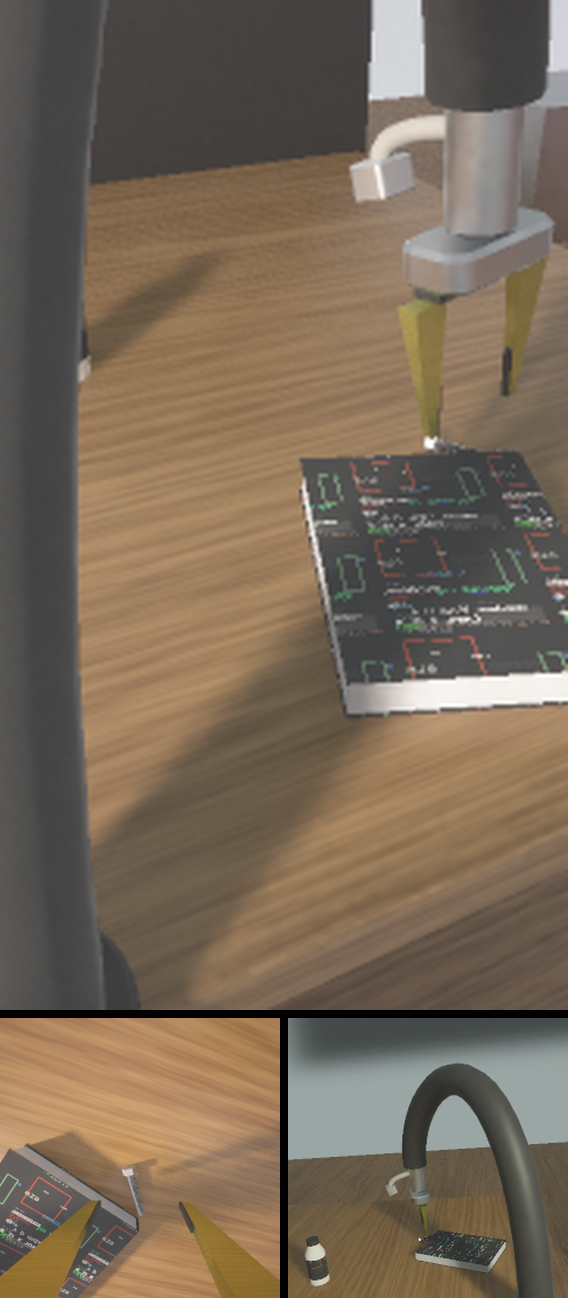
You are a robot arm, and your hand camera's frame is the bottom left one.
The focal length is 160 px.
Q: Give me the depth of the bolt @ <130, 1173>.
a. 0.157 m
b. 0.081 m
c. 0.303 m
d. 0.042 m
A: a
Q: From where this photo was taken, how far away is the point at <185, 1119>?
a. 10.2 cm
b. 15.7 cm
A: b
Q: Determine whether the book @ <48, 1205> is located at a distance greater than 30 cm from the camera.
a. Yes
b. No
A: b
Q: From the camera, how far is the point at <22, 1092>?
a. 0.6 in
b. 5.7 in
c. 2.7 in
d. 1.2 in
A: b
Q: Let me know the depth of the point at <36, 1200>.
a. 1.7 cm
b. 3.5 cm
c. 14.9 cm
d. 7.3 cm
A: c
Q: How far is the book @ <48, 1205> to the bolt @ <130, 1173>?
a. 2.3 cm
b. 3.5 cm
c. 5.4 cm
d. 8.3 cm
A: d
